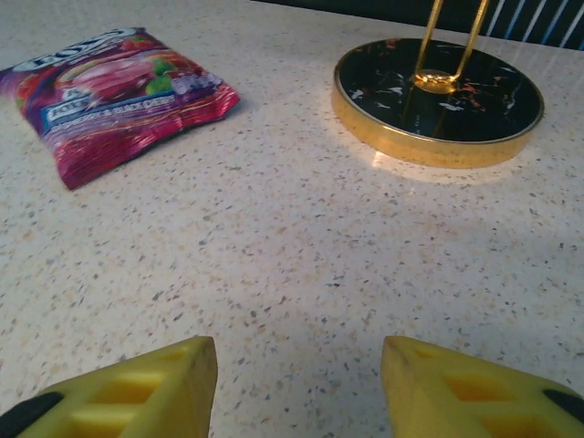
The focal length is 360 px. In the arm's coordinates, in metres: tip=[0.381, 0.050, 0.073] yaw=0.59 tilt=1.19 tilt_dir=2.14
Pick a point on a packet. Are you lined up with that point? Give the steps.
Packet: at (119, 96)
Where the gripper would land if it went straight down: (291, 417)
Error right in the picture ≈ -0.113 m
Error up in the picture ≈ 0.175 m
Picture right, in the arm's axes = (cos(yaw), sin(yaw)) = (cos(0.59), sin(0.59)) = (0.831, 0.556)
Picture up, in the arm's axes = (-sin(yaw), cos(yaw)) = (-0.556, 0.831)
Move = error right × picture right + error up × picture up = -0.113 × (0.831, 0.556) + 0.175 × (-0.556, 0.831) = (-0.191, 0.083) m
Target = tip + move = (0.381, 0.050) + (-0.191, 0.083) = (0.190, 0.133) m
Length of the move = √((-0.191)² + 0.083²) = 0.208 m
Lined up (within 0.02 m)? 0.208 ≥ 0.02, so no
